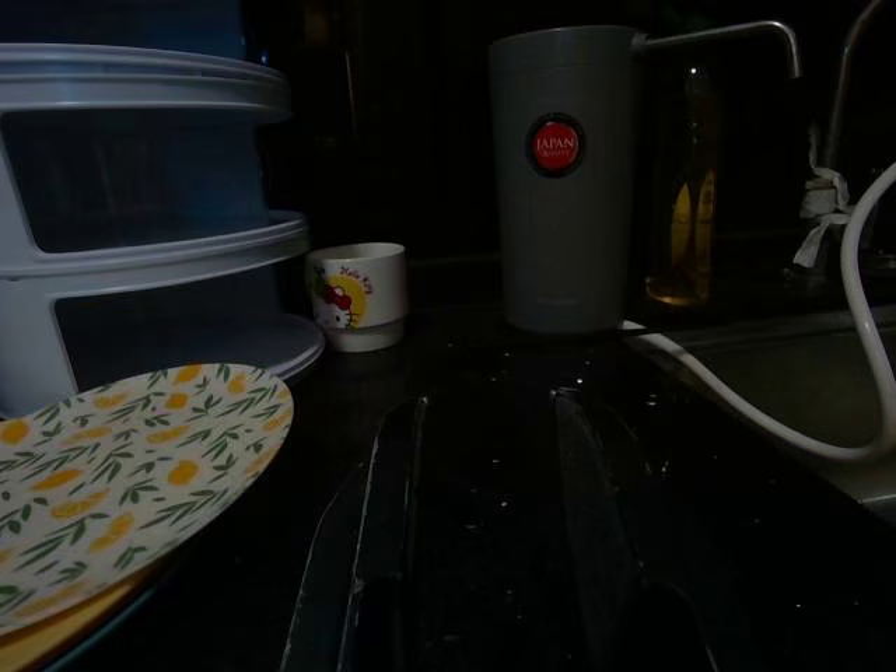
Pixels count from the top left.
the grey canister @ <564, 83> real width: 107 millimetres
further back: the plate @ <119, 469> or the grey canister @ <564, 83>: the grey canister
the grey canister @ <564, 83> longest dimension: 235 millimetres
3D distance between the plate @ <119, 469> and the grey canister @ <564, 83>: 381 millimetres
